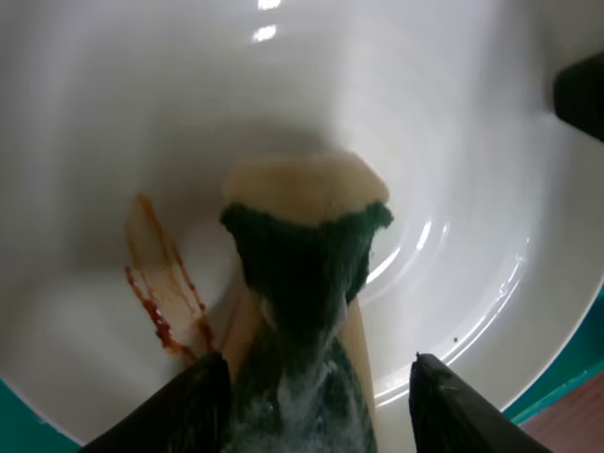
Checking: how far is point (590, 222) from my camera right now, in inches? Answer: 5.2
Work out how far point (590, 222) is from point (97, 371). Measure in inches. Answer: 6.6
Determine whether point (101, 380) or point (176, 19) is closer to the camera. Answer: point (176, 19)
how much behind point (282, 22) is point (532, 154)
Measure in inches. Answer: 0.9
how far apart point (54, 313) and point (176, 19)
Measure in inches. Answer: 3.5
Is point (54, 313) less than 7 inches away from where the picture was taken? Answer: yes
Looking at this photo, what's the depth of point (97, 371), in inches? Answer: 5.0
